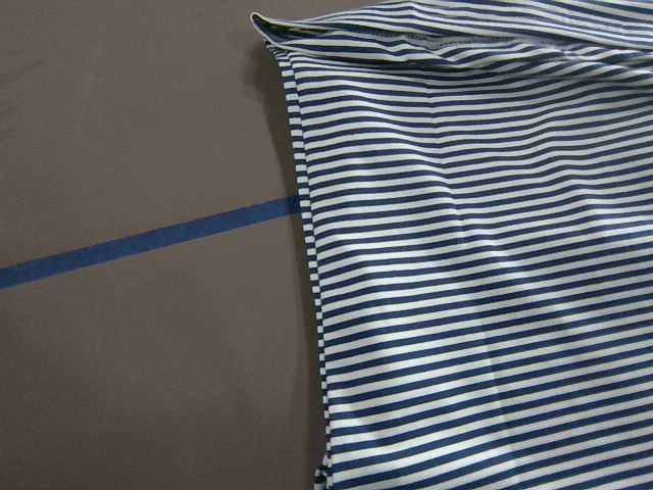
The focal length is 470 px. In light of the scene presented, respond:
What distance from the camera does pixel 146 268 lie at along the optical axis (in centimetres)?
23.0

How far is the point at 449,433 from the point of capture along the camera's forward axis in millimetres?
209

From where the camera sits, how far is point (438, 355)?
0.725 ft

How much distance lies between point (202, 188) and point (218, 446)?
12.4cm

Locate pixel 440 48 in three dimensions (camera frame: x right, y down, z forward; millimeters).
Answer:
(66, -116, 277)

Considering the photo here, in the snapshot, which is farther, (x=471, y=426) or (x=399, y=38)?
(x=399, y=38)

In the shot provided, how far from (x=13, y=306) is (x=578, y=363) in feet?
0.874

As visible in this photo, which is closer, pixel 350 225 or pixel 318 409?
pixel 318 409

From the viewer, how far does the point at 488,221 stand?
0.801 ft

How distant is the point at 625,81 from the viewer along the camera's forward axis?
0.888 feet

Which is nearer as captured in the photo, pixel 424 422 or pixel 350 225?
pixel 424 422

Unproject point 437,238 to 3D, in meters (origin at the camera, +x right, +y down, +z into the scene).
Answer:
(0.056, -0.005, 0.241)

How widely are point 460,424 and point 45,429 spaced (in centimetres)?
18.2

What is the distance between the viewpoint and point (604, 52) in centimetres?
28.1

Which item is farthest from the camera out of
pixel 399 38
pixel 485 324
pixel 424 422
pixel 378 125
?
pixel 399 38

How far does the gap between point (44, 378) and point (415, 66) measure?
0.250 metres

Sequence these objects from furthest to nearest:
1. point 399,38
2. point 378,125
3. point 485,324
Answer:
1. point 399,38
2. point 378,125
3. point 485,324

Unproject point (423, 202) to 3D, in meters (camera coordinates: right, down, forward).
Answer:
(0.050, -0.023, 0.243)

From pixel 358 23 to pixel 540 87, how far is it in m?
0.111

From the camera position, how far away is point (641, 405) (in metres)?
0.219

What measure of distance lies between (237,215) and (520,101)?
173mm

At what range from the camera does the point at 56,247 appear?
0.757ft

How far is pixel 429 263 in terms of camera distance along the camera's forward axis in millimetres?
237
